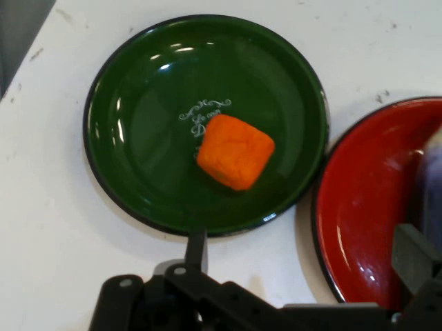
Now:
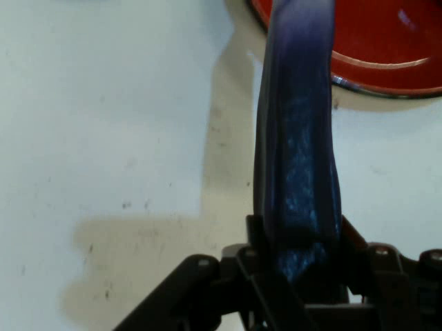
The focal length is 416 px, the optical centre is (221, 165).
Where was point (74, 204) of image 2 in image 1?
out of view
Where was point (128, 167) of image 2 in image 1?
out of view
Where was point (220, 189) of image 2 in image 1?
out of view
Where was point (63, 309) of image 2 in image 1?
out of view
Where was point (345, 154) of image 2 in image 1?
out of view
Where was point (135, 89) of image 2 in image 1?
out of view
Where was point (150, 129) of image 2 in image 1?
out of view
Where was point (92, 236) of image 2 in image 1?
out of view
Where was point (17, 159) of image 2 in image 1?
out of view
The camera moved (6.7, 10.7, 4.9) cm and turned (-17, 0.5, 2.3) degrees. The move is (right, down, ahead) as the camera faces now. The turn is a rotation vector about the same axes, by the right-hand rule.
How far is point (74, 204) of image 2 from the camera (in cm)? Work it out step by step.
In image 1: out of view, so can't triangulate
Depth by eye ~ 31.2 cm
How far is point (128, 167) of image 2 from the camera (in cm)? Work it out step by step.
In image 1: out of view, so can't triangulate
Depth by eye ~ 31.6 cm
